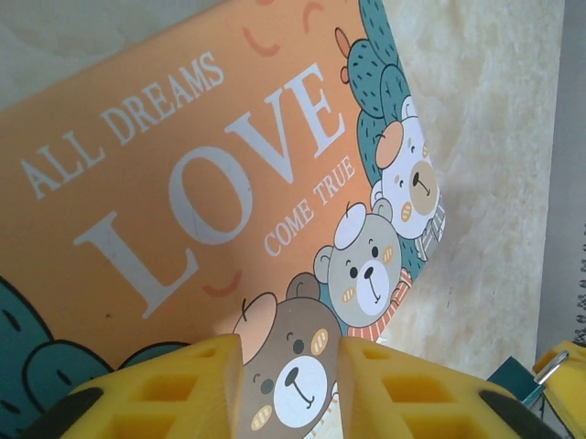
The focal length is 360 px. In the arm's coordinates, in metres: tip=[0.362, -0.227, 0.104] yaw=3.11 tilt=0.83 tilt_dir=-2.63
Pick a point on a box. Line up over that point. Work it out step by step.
Box: at (183, 183)
Going straight down, the gripper lands at: (255, 337)
Offset right in the image ≈ -0.022 m
Offset up in the image ≈ 0.044 m
Image right, in the arm's axes = (cos(yaw), sin(yaw)) = (cos(3.11), sin(3.11)) = (-1.000, 0.032)
Image up, in the arm's axes = (-sin(yaw), cos(yaw)) = (-0.032, -1.000)
Move = offset right × image right + offset up × image up = -0.022 × (-1.000, 0.032) + 0.044 × (-0.032, -1.000) = (0.021, -0.045) m
New position = tip + move = (0.362, -0.227) + (0.021, -0.045) = (0.383, -0.272) m
Distance to move = √(0.021² + (-0.045)²) = 0.050 m
Lined up before the move (within 0.02 m)? 0.050 ≥ 0.02, so no
